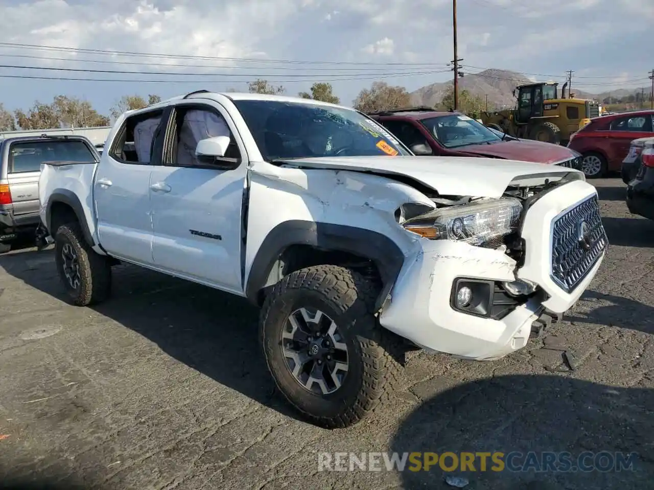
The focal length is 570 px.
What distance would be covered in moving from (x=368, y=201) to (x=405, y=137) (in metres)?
6.21

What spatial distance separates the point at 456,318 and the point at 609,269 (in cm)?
406

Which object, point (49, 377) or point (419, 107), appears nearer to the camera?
point (49, 377)

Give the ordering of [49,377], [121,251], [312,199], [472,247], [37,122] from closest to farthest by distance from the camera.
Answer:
[472,247], [312,199], [49,377], [121,251], [37,122]

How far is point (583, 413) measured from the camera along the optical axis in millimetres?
3203

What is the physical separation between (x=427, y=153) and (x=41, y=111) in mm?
59776

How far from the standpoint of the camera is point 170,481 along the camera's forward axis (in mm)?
2807

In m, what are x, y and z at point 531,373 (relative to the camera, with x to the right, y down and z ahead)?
(1.34, 0.84, 3.72)

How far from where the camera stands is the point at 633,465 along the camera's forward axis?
271cm

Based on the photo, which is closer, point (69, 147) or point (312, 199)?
point (312, 199)

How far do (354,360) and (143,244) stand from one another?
238 centimetres

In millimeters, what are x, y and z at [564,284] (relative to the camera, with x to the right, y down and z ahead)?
(1259, 210, 3006)

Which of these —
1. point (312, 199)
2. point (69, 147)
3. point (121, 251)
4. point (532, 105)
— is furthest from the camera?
point (532, 105)

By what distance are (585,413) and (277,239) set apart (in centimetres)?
201

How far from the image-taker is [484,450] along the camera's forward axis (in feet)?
9.54

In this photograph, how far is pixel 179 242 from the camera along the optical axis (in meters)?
4.16

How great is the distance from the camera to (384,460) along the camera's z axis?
2883mm

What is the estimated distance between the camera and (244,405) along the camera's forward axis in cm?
355

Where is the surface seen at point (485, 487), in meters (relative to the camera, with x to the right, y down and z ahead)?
(0.73, 1.13, 2.63)

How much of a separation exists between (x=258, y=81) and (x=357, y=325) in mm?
50584

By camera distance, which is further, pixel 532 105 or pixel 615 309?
pixel 532 105

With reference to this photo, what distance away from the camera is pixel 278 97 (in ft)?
14.7

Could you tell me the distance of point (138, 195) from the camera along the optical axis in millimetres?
4570
